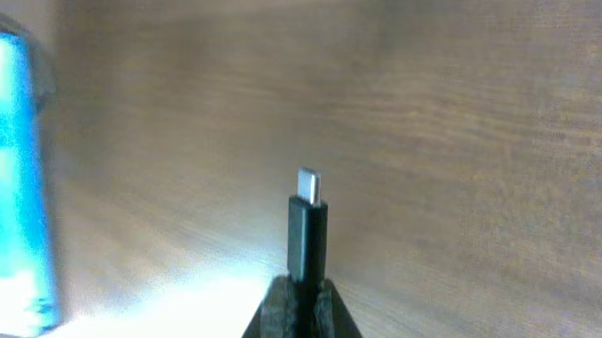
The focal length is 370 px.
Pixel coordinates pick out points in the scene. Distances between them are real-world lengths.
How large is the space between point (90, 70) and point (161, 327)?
0.437m

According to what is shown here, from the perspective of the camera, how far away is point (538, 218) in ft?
0.709

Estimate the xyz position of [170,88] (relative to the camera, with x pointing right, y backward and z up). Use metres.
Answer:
(-0.165, -0.471, 0.102)

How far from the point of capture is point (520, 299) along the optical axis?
222 millimetres

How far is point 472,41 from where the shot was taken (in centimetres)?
24.0

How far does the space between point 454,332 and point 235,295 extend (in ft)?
0.720

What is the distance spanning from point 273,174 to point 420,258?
0.510ft

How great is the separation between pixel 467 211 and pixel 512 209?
1.05 inches

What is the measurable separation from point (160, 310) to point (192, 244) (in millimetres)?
113

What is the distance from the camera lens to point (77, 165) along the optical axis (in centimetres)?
65.4

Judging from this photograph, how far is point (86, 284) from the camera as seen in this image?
24.38 inches

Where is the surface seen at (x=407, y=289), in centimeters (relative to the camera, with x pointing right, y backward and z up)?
(7.7, -26.8, -8.7)

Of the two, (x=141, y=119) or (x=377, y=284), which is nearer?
(x=377, y=284)

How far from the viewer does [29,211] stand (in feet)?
0.626

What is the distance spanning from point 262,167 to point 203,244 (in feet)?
0.412

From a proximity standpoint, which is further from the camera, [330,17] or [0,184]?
[330,17]

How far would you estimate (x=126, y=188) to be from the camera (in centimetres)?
53.8

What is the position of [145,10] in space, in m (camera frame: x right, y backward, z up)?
(-0.217, -0.515, 0.221)

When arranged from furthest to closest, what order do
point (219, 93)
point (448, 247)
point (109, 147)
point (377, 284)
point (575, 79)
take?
1. point (109, 147)
2. point (219, 93)
3. point (377, 284)
4. point (448, 247)
5. point (575, 79)

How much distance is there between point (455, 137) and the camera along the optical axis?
9.74 inches

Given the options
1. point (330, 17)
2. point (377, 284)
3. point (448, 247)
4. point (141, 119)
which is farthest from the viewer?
point (141, 119)

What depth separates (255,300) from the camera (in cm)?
36.8

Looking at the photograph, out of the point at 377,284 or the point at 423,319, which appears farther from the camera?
the point at 377,284
